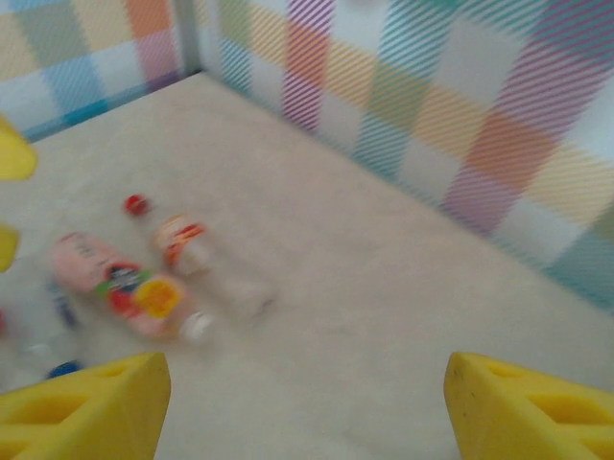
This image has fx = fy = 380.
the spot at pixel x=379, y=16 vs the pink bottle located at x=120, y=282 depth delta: 111 millimeters
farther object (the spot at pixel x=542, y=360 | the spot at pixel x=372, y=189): the spot at pixel x=372, y=189
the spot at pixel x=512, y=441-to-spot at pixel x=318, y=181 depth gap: 541 millimeters
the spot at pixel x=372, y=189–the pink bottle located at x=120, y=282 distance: 390 millimeters
